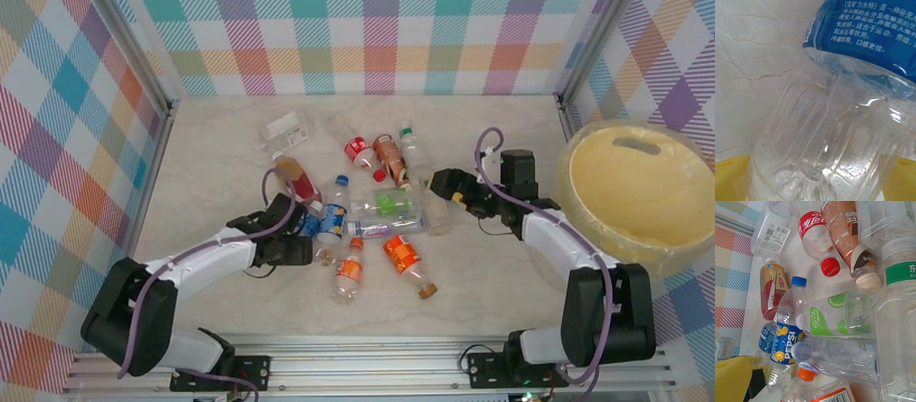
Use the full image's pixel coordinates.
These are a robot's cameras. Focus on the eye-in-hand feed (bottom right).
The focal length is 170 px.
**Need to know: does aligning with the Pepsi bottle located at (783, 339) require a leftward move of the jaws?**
Yep.

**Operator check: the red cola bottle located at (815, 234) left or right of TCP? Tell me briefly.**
Looks like left.

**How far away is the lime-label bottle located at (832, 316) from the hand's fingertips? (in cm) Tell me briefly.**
The lime-label bottle located at (832, 316) is 11.9 cm away.

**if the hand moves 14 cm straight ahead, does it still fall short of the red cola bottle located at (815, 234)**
Yep.

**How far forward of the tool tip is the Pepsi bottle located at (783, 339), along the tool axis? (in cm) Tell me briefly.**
Approximately 16.8 cm.

